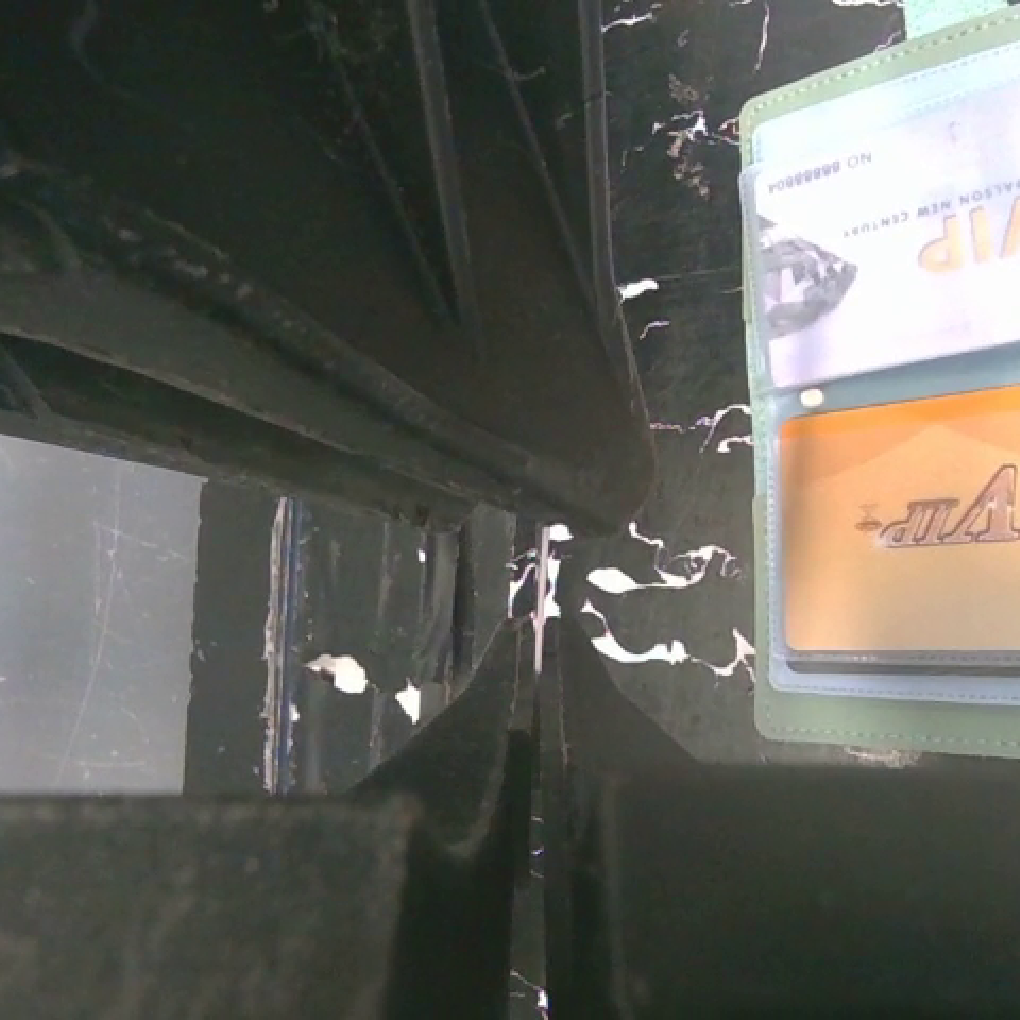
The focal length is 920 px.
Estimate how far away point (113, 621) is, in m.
0.393
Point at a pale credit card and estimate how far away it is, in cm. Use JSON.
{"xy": [987, 224], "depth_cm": 19.4}
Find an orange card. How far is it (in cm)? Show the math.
Position in the image: (1012, 515)
Opposite edges: (1005, 388), (1015, 652)
Size in the image = √((1015 − 1005)² + (652 − 388)²) = 264 px
Real size ≈ 5.4 cm
Distance = focal length × real size / size in the image = 920 × 5.4 / 264 = 18.8 cm
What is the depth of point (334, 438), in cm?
8.3
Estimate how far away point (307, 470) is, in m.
0.106
